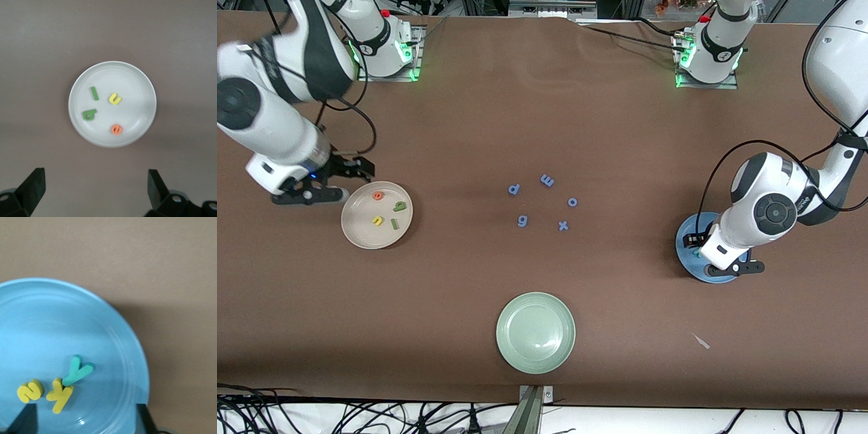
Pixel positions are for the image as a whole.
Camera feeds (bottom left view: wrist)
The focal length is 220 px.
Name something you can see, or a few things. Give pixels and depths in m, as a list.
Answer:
- blue plate [3, 333]: 0.206 m

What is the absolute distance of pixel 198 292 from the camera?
20.7cm

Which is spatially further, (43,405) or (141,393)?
(43,405)

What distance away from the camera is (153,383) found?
0.22 meters

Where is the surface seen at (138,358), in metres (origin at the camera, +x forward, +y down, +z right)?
(0.194, 0.030, 0.026)

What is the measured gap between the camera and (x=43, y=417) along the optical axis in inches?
8.77

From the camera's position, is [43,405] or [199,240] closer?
[199,240]

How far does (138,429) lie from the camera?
0.14 metres

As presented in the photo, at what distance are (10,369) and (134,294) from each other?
0.14 m

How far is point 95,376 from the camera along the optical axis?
21.5cm

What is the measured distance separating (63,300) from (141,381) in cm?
10.3

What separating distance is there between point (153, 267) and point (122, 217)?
5.3cm

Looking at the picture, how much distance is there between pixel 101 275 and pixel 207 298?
102 millimetres

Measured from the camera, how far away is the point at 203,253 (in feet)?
0.66

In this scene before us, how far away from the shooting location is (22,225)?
0.20 metres

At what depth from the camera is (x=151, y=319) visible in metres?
0.21

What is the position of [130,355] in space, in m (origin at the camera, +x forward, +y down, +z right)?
(0.199, 0.027, 0.020)
